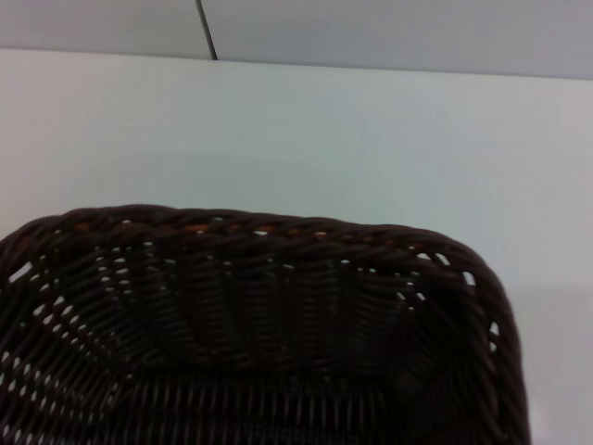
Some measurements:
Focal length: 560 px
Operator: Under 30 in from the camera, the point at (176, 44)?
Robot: yes
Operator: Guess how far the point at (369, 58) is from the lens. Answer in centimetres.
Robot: 38.4 cm
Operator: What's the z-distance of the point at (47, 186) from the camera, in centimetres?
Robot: 34.5 cm
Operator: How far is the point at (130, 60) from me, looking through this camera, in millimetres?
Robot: 401 mm
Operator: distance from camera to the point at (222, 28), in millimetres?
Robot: 367 mm
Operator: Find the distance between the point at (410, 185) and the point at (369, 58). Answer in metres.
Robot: 0.101 m
